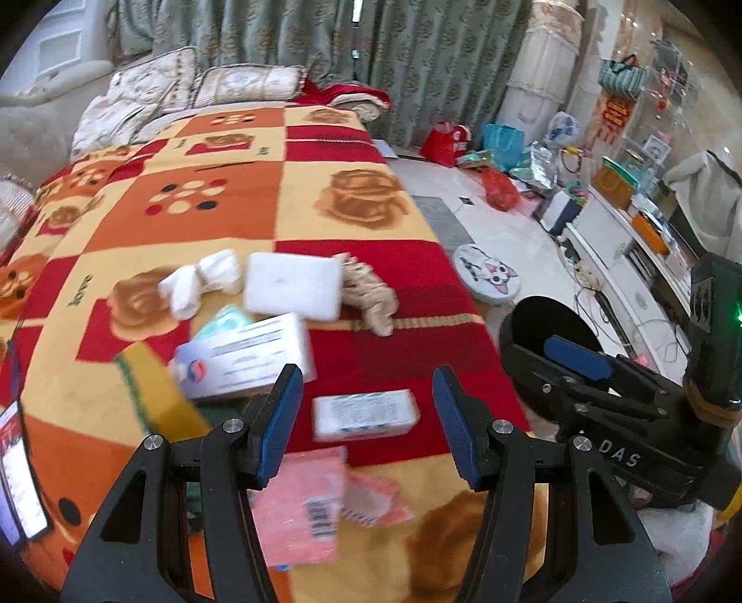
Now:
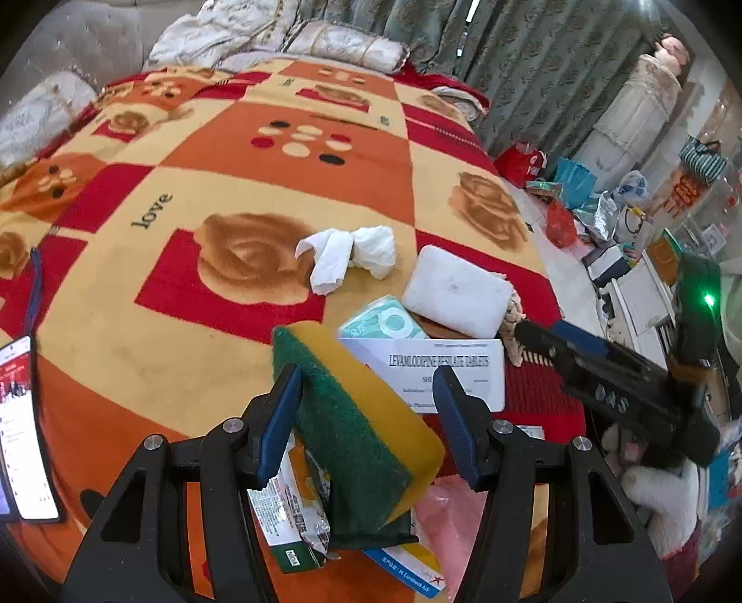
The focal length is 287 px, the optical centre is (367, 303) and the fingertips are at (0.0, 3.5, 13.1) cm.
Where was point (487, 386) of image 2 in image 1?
[285, 356]
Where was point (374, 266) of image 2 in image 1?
[223, 285]
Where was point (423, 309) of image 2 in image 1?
[256, 307]
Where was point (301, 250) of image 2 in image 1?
[162, 290]
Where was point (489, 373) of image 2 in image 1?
[284, 344]
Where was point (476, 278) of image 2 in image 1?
[299, 266]
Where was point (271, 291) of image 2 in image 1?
[156, 326]
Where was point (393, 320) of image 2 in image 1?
[228, 323]
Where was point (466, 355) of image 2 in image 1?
[265, 332]
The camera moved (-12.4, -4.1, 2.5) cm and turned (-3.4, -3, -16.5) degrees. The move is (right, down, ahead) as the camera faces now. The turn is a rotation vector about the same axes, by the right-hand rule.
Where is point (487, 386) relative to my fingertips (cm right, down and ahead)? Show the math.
Same point in image 1: (285, 356)
Lens distortion: too large to triangulate
Depth by eye ≈ 15.8 cm
Right of the camera ≈ 7.3 cm
Down from the camera ≈ 5.0 cm
From the fingertips = (right, down, depth) − fingertips = (7.3, 5.0, 15.8) − (0.0, 3.5, 13.1) = (7.3, 1.5, 2.7) cm
Between the fingers? no
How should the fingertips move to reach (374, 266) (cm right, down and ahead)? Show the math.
Same point in image 1: (223, 285)
Lens distortion: too large to triangulate
Depth by eye ≈ 24.4 cm
Right of the camera = (x − centre x) × depth ÷ focal length = (374 − 367) × 24.4 ÷ 287 = 0.6 cm
Down from the camera = (y − centre y) × depth ÷ focal length = (266 − 303) × 24.4 ÷ 287 = -3.1 cm
From the fingertips = (right, down, depth) − fingertips = (0.6, -3.1, 24.4) − (0.0, 3.5, 13.1) = (0.6, -6.6, 11.3) cm
Between the fingers? no
